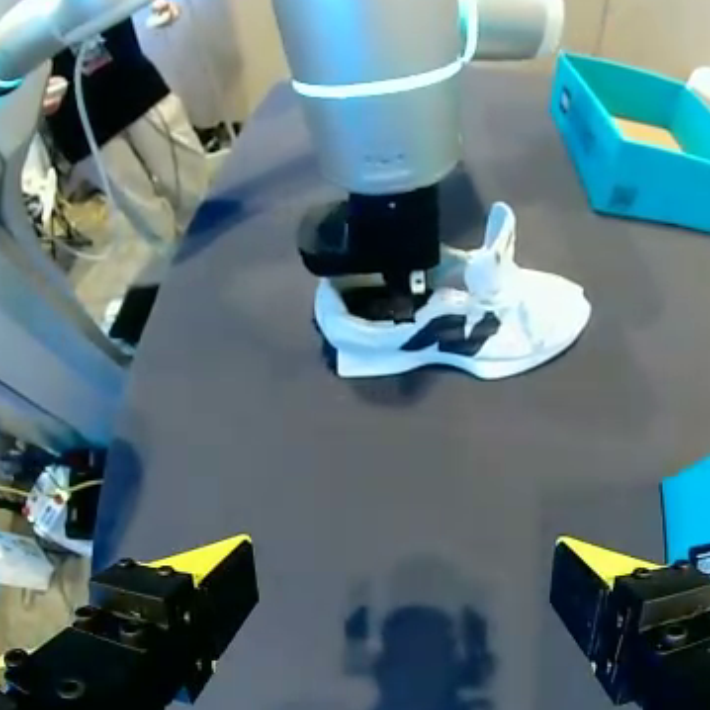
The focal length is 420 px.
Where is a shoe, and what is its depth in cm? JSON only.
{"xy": [493, 321], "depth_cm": 39.5}
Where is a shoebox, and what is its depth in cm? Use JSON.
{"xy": [651, 153], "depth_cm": 42.6}
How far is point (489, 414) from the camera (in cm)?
42.3
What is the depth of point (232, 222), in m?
0.571
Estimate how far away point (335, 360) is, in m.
0.458
